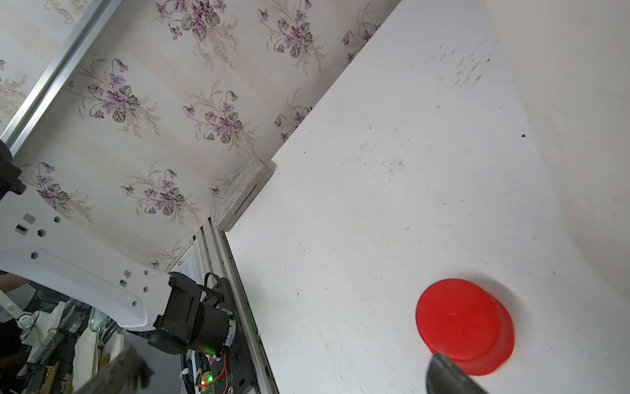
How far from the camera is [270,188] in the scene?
595 millimetres

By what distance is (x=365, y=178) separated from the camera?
1.470 ft

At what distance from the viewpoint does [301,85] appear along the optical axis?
674 millimetres

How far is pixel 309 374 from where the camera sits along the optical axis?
34.0 cm

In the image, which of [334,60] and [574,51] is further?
[334,60]

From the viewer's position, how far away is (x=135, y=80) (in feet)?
1.698

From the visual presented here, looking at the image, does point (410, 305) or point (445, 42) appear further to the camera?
point (445, 42)

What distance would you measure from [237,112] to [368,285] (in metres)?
0.454

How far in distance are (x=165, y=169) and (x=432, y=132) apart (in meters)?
0.521

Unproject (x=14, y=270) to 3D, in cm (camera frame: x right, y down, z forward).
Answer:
(-29.5, 6.7, 24.9)

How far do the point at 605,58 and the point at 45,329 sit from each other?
1.421 m

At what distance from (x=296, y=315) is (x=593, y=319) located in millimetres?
284

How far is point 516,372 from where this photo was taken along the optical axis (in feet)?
0.806

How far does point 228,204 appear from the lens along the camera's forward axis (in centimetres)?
60.3

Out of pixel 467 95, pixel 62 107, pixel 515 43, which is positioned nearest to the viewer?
pixel 515 43

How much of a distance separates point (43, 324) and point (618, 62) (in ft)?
4.717

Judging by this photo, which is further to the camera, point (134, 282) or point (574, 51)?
point (134, 282)

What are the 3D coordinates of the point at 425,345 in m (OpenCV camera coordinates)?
(0.102, 0.132, 0.290)

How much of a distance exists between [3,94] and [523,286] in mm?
756

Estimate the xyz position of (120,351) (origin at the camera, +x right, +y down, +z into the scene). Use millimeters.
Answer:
(-445, 330, 605)

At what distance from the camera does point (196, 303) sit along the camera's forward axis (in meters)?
0.396

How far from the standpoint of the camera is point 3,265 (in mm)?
241

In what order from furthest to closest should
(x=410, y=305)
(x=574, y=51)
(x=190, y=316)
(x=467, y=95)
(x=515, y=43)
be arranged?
(x=467, y=95) > (x=190, y=316) > (x=410, y=305) > (x=515, y=43) > (x=574, y=51)
